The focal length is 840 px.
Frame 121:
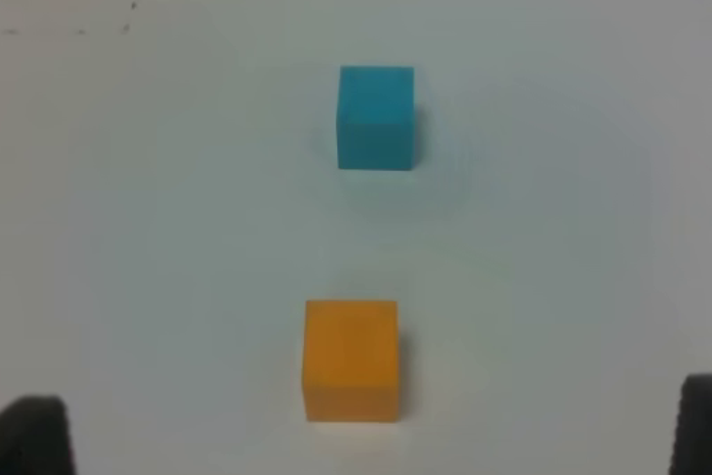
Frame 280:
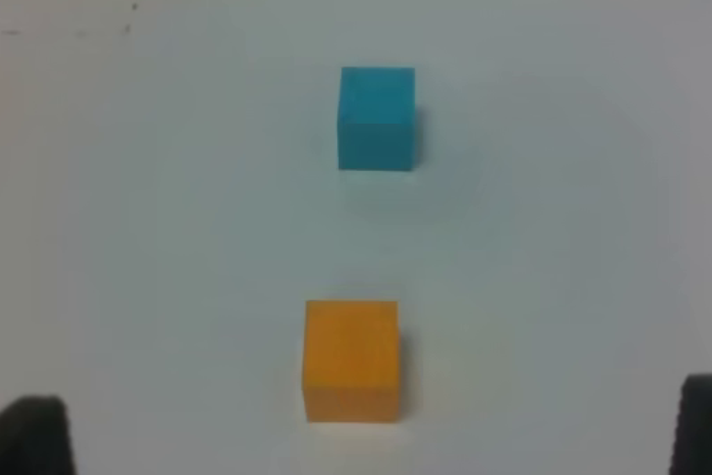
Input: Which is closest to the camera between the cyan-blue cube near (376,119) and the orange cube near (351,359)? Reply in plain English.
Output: Closer: the orange cube
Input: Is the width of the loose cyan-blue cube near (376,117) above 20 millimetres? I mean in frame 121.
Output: Yes.
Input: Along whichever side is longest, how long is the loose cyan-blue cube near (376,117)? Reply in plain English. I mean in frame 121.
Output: It's 49 millimetres long.
